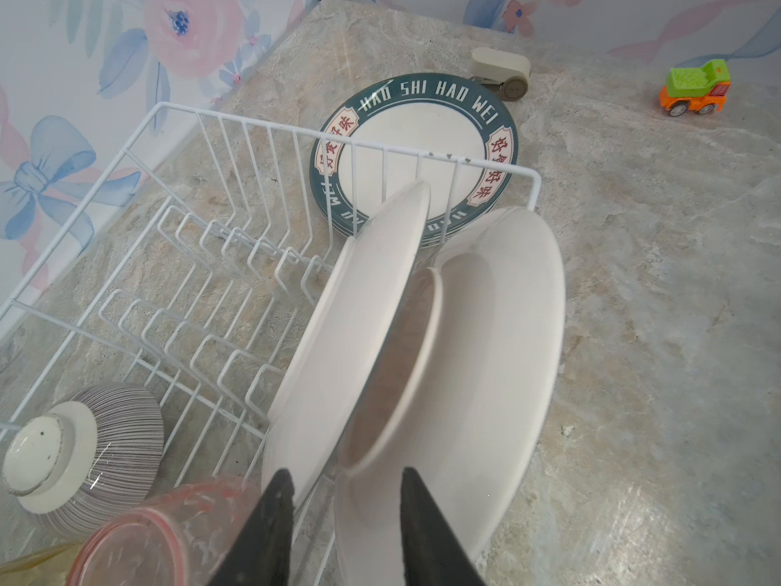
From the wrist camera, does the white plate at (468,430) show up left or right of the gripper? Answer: It's right for the white plate at (468,430).
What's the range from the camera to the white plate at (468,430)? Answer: 0.108 m or so.
